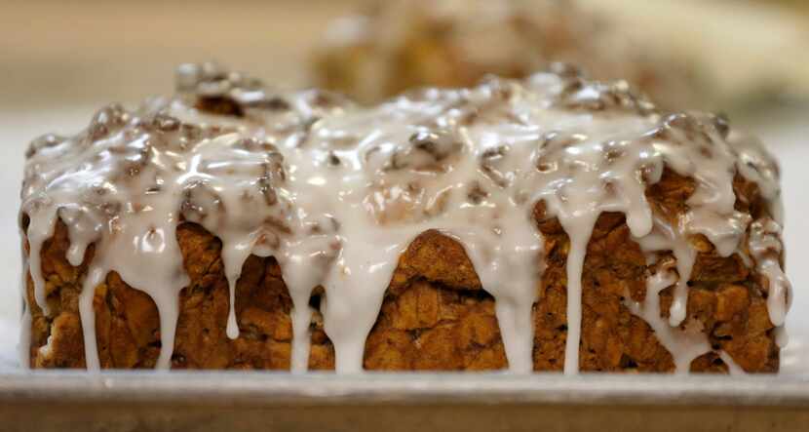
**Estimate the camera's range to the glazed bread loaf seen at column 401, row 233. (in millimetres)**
489 mm

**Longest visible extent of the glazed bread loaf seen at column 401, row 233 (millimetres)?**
215 mm

